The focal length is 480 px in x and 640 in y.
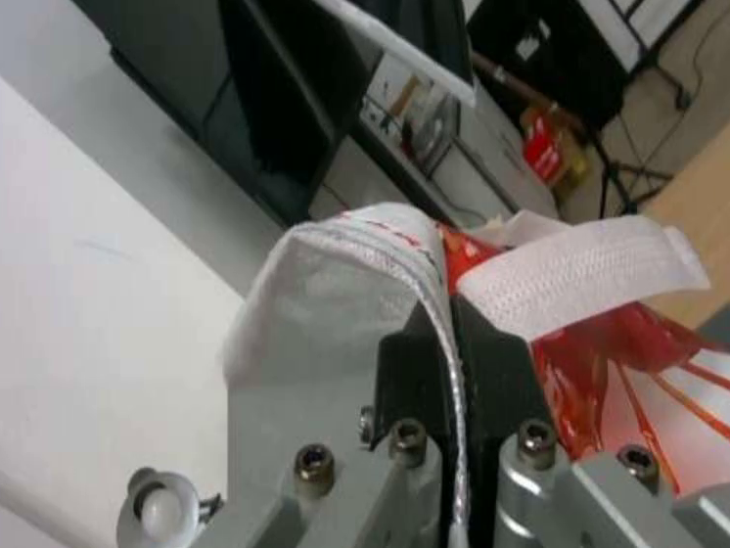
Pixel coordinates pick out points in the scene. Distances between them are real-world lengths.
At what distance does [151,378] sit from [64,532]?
0.595 metres

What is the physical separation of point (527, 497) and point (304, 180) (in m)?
0.839

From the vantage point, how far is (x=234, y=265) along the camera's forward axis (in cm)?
94.1

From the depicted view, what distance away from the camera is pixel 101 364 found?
1053 millimetres

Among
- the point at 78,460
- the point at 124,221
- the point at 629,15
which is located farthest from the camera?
the point at 629,15

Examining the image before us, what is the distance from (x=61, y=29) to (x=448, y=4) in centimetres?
81.8

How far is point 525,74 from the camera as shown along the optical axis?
2.542 m

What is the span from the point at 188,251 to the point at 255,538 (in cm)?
88.2

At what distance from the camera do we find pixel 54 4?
977 mm

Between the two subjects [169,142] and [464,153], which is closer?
[169,142]

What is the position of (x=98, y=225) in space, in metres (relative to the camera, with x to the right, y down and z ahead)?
(-0.491, -0.066, 0.917)

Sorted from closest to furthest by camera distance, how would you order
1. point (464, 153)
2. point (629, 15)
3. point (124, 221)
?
point (124, 221), point (464, 153), point (629, 15)

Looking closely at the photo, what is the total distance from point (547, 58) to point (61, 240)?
2331mm

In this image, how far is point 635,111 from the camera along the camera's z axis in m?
2.367

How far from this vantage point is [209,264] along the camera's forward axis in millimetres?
906

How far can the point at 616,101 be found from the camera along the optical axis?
251.4cm

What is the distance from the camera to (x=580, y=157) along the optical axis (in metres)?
2.440

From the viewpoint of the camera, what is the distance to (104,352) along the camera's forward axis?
103.9cm

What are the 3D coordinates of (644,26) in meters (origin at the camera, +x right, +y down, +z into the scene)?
(1.473, -0.980, 2.419)

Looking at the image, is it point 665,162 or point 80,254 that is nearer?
point 80,254

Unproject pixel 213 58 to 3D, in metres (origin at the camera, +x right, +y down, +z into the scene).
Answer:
(-0.274, -0.294, 0.902)

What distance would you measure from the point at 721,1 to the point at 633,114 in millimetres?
532

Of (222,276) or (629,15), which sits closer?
(222,276)
